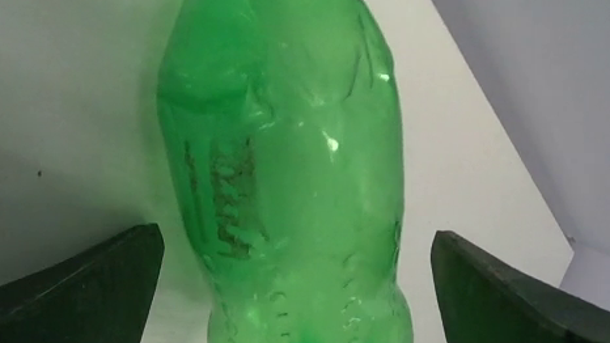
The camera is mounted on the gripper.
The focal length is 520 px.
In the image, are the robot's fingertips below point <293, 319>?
no
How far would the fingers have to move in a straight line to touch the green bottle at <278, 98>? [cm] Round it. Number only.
5
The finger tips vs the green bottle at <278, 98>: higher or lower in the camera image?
lower
